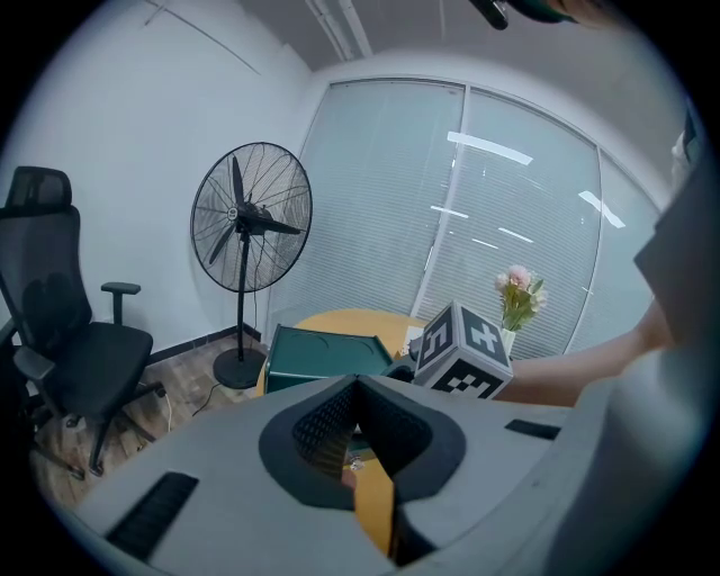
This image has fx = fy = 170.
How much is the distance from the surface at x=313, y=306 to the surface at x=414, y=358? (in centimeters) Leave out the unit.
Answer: 110.9
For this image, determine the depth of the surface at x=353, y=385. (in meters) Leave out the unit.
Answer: 0.097
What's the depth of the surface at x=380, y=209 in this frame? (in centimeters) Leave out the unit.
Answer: 98.4
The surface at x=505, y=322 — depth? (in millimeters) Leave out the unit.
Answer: 327
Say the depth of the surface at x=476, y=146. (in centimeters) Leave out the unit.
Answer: 74.0
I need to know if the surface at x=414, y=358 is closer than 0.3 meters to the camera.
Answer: Yes.
